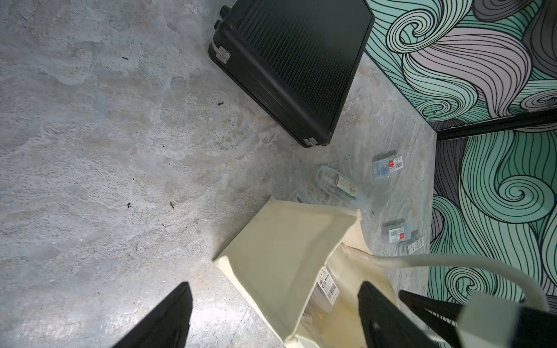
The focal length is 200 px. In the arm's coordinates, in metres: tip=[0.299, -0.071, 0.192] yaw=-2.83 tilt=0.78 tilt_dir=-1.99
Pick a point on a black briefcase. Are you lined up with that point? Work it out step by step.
Black briefcase: pixel (287, 47)
Where the gripper would land if lowered vertically: (193, 230)
Gap right in the picture: about 0.101 m
Gap up in the picture: about 0.233 m
Picture right, in the arm's axes = (cos(yaw), sin(yaw)) = (cos(-2.83), sin(-2.83)) = (-0.952, -0.307)
Picture up, in the arm's axes = (-sin(yaw), cos(yaw)) = (0.307, -0.952)
Move = gap right * picture right + gap up * picture up = 0.101 * (-0.952, -0.307) + 0.233 * (0.307, -0.952) = (-0.025, -0.253) m
New position = tip + move = (0.299, -0.071) + (-0.025, -0.253) = (0.274, -0.324) m
Distance to move = sqrt((-0.025)^2 + (-0.253)^2) = 0.254 m
Lined up (within 0.02 m)? 0.254 >= 0.02, so no
